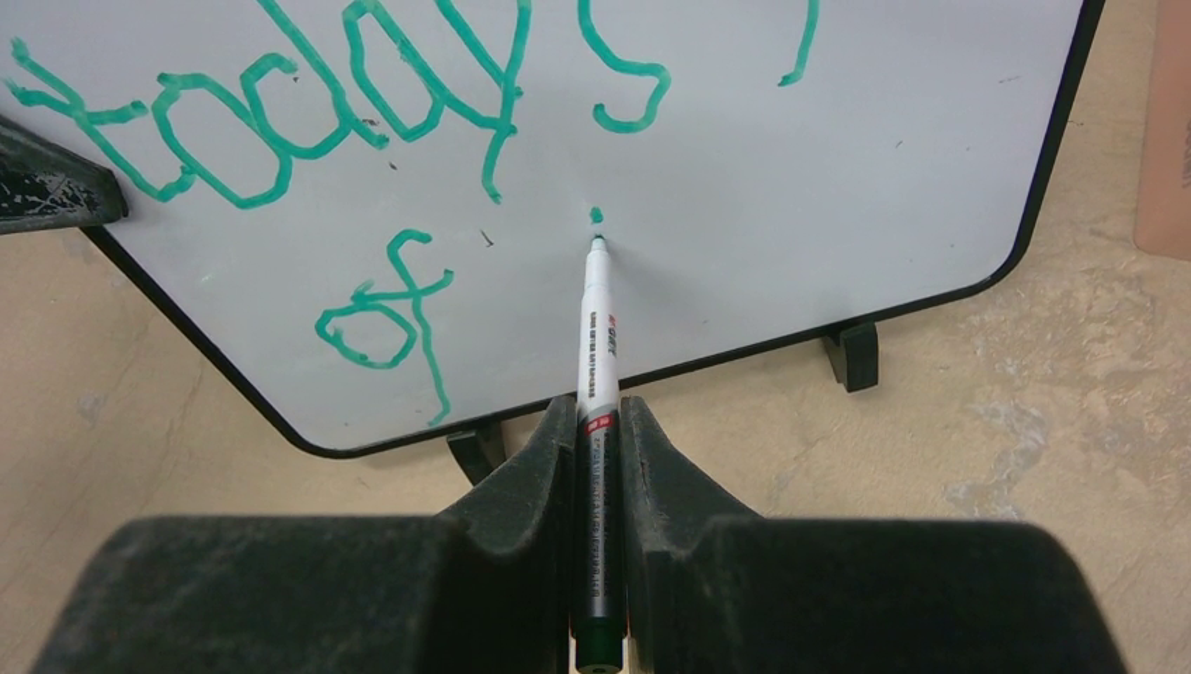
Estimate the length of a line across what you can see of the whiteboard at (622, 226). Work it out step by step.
Physical span ≈ 30.4 cm
Edge pixels: (110, 226), (1030, 226)
Span in pixels = 1030 - 110 = 920 px
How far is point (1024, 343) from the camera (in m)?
0.258
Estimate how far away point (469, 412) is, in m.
0.248
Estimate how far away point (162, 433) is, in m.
0.293
